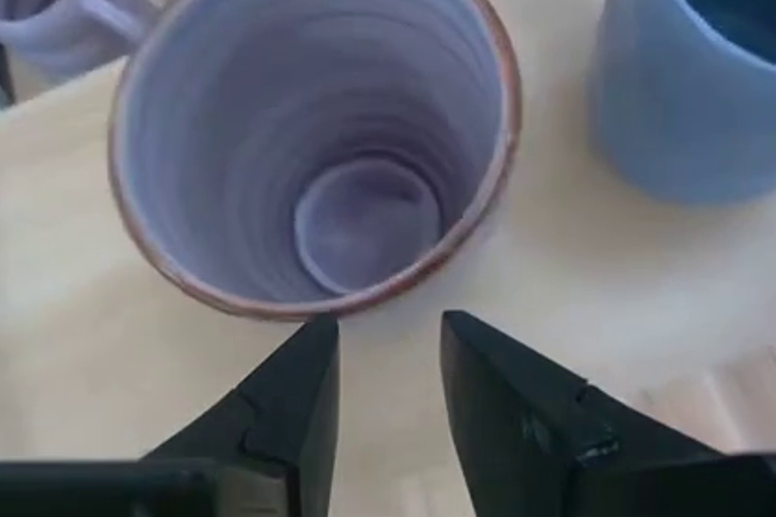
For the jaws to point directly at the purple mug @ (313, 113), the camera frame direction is up.
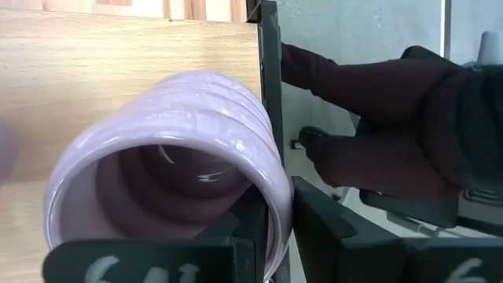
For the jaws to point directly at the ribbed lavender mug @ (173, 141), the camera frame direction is up.
